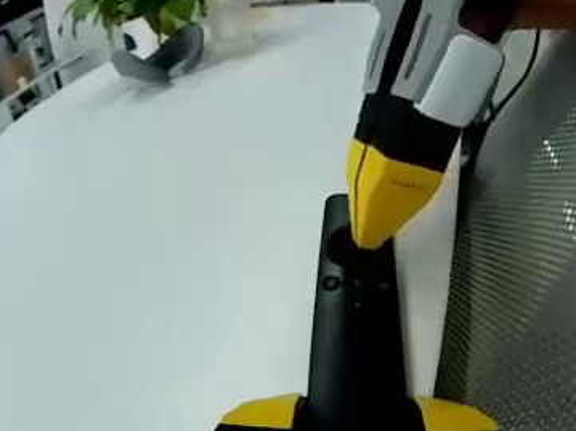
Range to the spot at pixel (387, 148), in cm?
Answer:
Estimated at 11.4cm.
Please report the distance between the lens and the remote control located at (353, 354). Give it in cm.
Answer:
Somewhere near 11.2cm.
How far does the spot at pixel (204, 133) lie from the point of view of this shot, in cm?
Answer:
32.3cm.
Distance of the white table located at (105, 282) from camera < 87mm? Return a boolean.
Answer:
False
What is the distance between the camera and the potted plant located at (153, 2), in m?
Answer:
It's about 0.495m away.
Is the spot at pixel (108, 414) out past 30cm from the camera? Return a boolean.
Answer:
False
